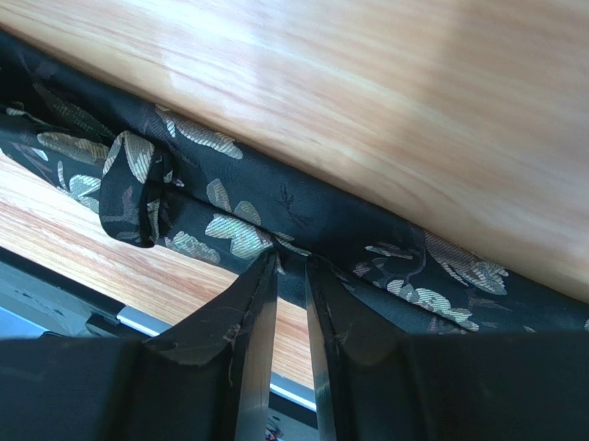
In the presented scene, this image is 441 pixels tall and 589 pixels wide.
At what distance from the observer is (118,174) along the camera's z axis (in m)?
0.13

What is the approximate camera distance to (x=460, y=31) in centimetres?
7.8

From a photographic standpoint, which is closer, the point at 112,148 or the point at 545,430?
the point at 545,430

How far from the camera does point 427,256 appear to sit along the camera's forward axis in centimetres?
12.1

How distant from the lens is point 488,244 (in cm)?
11.4

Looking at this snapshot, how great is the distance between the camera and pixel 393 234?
0.398ft

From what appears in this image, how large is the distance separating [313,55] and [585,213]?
70 millimetres

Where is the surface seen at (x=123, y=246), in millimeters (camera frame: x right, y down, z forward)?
(-82, 13, 208)

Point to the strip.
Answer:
(223, 225)

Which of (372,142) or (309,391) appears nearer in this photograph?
(372,142)

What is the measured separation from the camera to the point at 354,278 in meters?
0.14

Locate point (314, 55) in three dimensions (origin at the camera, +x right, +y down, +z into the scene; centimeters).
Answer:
(0.4, -3.6, 9.3)

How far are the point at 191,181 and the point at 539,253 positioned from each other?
10.1cm

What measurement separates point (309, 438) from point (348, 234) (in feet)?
0.77

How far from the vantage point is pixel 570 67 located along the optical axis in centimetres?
7.5

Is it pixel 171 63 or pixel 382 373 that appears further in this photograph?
pixel 171 63

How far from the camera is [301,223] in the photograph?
132 millimetres

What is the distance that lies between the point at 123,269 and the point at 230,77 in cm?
15.8
